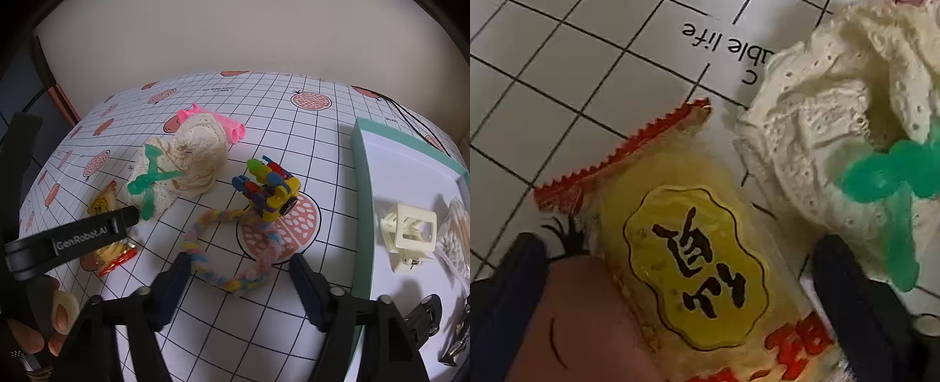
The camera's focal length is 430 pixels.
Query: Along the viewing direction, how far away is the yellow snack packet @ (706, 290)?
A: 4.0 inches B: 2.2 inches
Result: A
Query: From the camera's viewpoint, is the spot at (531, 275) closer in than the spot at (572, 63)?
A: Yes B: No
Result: A
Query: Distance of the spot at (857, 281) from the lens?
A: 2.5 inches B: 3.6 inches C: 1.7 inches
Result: B
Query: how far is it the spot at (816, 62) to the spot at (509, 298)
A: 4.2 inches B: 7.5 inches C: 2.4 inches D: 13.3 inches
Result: A
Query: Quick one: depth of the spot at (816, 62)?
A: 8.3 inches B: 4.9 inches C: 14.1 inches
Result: B
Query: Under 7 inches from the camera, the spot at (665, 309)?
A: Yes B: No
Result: A
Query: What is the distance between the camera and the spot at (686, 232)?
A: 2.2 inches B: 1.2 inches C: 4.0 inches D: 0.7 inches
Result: C
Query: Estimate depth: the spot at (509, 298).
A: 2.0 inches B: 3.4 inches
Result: B
